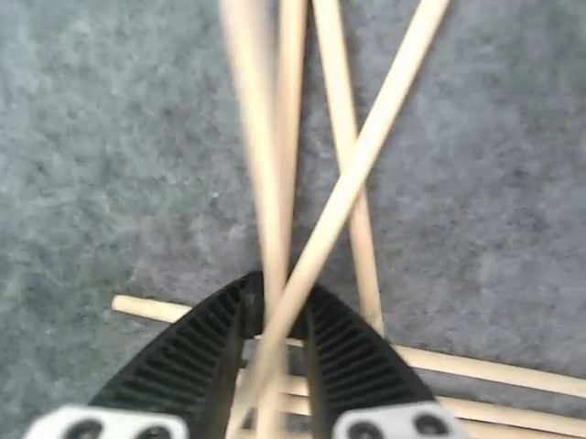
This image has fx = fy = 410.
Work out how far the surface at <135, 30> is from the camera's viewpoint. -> 4.3 in
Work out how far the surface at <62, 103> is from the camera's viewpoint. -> 4.5 in
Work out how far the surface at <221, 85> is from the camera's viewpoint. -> 4.4 in
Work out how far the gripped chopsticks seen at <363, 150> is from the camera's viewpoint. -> 4.4 in
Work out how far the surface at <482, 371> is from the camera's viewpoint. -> 5.5 in
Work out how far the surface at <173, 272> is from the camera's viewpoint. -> 5.1 in
